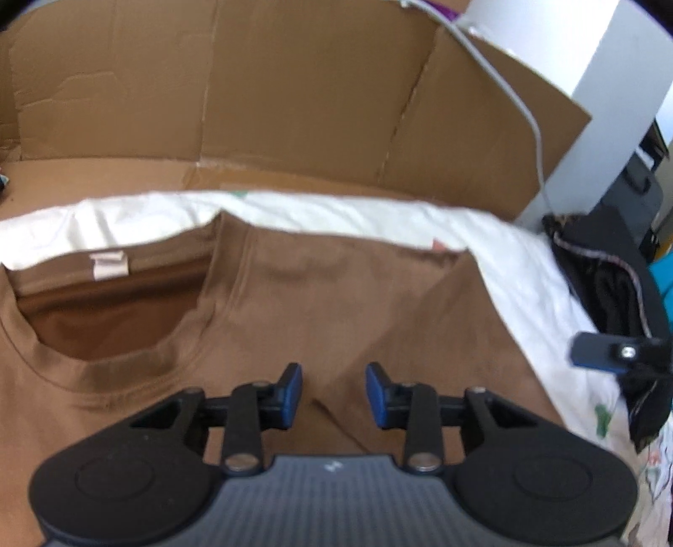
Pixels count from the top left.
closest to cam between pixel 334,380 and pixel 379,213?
pixel 334,380

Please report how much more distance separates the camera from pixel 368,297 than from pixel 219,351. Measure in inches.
2.0

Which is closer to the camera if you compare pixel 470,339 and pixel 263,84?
pixel 470,339

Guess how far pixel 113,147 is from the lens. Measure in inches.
10.3

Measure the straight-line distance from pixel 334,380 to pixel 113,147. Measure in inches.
13.5

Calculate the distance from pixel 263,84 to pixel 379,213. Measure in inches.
6.6

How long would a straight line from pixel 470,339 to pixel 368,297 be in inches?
3.3

